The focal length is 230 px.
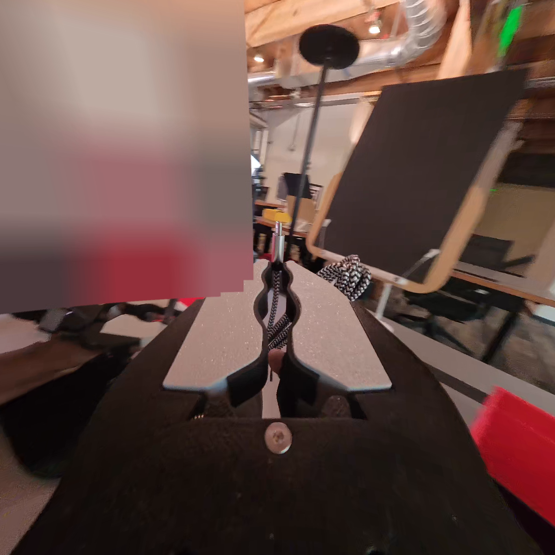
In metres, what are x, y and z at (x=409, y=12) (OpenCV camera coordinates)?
(1.149, -2.309, 2.028)

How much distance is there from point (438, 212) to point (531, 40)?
4.90m

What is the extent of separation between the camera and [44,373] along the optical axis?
0.845 ft

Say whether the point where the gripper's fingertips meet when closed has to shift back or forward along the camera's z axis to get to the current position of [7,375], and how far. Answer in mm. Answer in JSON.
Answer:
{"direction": "forward", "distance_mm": 100}

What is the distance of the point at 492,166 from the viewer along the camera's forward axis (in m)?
4.96

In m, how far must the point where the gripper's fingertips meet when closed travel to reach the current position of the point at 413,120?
0.61

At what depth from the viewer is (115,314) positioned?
0.932 ft

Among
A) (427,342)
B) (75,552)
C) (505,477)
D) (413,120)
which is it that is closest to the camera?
(75,552)

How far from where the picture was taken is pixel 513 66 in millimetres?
3486

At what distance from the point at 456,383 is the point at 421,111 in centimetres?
59.5

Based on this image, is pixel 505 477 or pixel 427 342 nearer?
pixel 505 477

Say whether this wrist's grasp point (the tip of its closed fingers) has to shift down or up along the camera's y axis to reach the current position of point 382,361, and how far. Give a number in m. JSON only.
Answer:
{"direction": "down", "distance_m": 0.034}

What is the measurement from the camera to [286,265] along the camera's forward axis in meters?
0.12

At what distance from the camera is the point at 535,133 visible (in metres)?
4.69

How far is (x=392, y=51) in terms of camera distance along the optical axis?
2.61 metres

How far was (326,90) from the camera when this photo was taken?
4738 mm

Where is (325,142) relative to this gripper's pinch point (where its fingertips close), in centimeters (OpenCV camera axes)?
(102.1, -287.9, 485.1)

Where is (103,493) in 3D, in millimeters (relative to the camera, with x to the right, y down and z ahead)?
(-31, 39, 42)

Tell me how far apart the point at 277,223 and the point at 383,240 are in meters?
0.47

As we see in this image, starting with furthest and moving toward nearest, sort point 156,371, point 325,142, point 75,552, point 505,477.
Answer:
1. point 325,142
2. point 505,477
3. point 156,371
4. point 75,552

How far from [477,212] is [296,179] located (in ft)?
5.84

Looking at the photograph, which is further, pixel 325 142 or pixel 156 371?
pixel 325 142

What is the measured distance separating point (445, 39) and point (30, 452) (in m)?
4.81

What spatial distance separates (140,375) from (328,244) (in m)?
0.58

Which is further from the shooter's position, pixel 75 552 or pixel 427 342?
pixel 427 342

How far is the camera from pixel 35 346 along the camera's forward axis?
10.21 inches

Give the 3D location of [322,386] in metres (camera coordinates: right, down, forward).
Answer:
(0.013, 0.031, 0.066)
